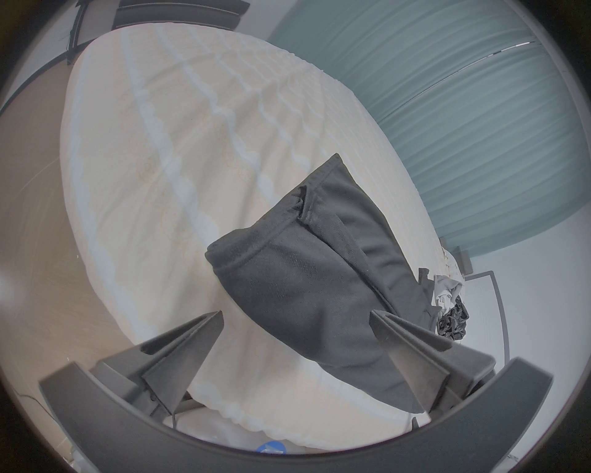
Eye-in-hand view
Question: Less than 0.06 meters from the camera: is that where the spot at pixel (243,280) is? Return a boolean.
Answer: False

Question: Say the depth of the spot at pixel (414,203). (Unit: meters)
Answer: About 0.674 meters

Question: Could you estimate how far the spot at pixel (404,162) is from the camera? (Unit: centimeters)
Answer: About 124.0 centimeters

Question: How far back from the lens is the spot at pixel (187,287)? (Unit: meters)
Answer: About 0.091 meters

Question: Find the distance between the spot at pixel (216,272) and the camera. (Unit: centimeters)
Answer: About 10.4 centimeters

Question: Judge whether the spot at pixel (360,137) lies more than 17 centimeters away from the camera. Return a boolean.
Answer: True

